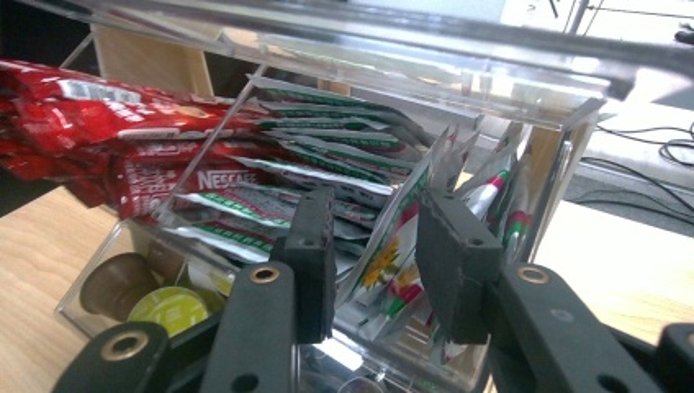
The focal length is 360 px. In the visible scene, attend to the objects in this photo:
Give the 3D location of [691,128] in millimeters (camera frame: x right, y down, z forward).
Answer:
(1800, -352, 1847)

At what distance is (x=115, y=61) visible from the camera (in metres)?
0.231

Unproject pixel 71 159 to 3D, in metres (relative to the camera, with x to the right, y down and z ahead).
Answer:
(-0.115, -0.015, 0.148)

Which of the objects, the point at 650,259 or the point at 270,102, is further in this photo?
the point at 650,259

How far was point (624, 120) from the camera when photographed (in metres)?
1.941

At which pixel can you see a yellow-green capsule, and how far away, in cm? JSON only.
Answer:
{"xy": [171, 310], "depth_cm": 23.0}

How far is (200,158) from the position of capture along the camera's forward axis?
151mm

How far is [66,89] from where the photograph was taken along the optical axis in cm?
14.4

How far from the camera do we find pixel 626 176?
1.590 metres

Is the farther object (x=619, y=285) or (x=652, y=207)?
(x=652, y=207)

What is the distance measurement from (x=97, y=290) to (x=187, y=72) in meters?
0.176

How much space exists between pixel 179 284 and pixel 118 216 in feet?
0.497

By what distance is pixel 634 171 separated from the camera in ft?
5.259

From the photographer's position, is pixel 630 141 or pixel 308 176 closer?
pixel 308 176

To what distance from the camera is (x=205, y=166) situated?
158 mm

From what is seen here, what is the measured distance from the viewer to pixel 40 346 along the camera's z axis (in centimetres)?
31.3

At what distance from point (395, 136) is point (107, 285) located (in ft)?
0.794

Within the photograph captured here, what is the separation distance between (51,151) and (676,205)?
77.28 inches
